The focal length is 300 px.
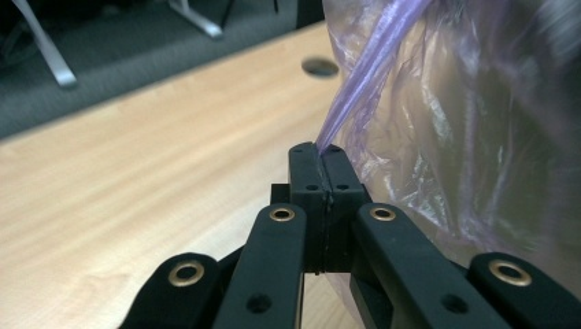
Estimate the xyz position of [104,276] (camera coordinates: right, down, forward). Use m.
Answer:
(-0.123, 0.075, 0.197)

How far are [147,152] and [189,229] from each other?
9.2 cm

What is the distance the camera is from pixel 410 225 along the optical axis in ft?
0.231

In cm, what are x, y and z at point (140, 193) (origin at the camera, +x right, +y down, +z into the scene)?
(-12.1, 2.5, 24.1)

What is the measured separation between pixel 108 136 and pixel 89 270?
13.2 cm

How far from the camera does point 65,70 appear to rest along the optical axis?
1.323 m

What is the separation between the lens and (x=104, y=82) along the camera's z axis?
4.374 feet

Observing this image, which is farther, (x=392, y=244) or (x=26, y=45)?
(x=26, y=45)

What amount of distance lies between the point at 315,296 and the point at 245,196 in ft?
0.312

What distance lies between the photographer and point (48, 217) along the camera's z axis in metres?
0.221

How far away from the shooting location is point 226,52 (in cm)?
157.9

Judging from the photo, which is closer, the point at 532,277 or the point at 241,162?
the point at 532,277

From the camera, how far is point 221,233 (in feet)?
0.735

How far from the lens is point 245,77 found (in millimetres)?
358

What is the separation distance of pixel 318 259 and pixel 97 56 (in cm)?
176.4

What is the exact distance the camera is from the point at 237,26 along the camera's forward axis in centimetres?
176.7

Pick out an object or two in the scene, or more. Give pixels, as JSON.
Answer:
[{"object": "bag", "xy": [356, 96]}]

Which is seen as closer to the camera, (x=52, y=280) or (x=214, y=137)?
(x=52, y=280)
